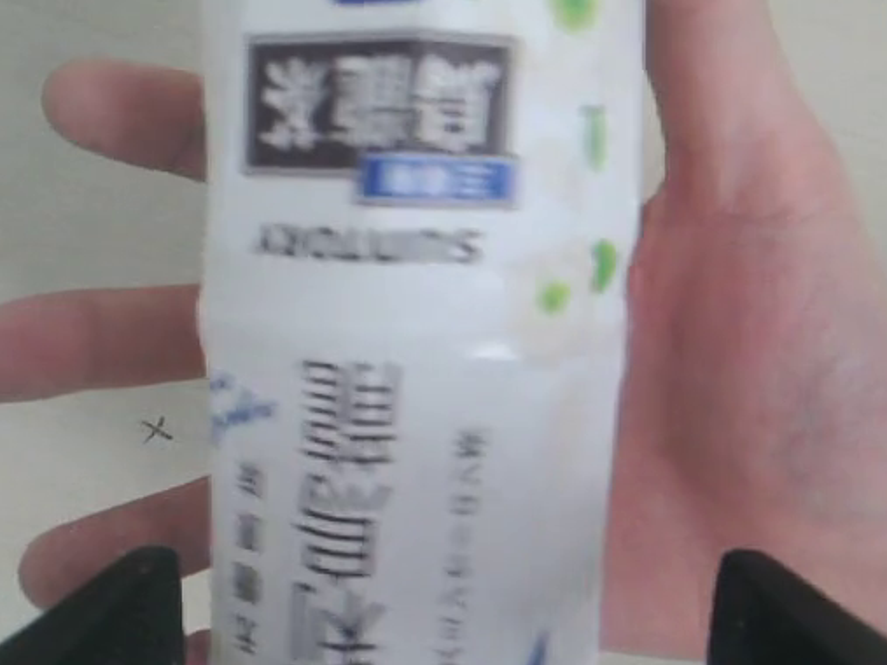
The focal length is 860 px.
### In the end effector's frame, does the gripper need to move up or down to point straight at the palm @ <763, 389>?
up

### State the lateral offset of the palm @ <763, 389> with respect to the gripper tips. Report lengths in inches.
right by 1.8 in

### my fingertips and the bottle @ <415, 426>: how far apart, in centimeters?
4.0 cm

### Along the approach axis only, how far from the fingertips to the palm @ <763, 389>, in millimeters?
18 mm

